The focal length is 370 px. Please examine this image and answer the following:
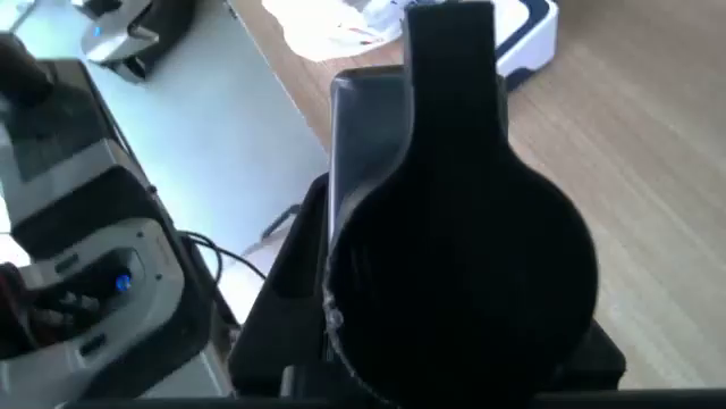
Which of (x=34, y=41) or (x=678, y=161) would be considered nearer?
(x=678, y=161)

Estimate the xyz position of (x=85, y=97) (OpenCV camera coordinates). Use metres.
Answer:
(-0.392, -0.149, 0.518)

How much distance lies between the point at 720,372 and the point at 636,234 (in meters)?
0.106

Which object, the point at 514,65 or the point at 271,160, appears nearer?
the point at 514,65

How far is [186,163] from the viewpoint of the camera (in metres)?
1.562

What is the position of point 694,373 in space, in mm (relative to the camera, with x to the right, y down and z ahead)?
(239, 123, 260)

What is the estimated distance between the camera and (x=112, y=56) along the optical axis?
1.624 meters

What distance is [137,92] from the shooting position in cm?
181.9

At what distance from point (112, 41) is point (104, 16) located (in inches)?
8.37

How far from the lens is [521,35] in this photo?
0.308m

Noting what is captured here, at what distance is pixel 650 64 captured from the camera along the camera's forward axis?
0.345 metres

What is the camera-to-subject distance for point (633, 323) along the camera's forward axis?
28.0 centimetres

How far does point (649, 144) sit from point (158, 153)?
5.769 feet

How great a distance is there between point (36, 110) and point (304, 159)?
3.014 feet

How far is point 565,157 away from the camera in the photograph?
0.337 m

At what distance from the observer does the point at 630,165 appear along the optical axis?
31.9cm

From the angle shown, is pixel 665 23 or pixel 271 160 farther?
pixel 271 160

